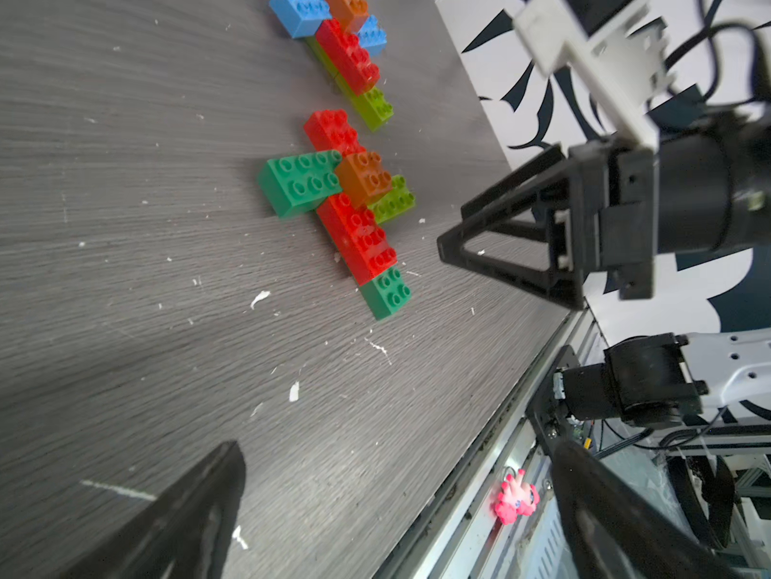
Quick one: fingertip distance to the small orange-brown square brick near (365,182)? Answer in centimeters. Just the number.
19.2
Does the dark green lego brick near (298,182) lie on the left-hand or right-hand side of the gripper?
left
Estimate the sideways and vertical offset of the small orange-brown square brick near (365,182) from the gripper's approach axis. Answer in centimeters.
2.0 left, 3.8 up
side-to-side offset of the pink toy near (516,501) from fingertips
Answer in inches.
4.5 right
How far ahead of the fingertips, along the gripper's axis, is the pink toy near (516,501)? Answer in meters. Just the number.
0.115
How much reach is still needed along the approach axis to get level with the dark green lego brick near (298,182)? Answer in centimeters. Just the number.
16.9
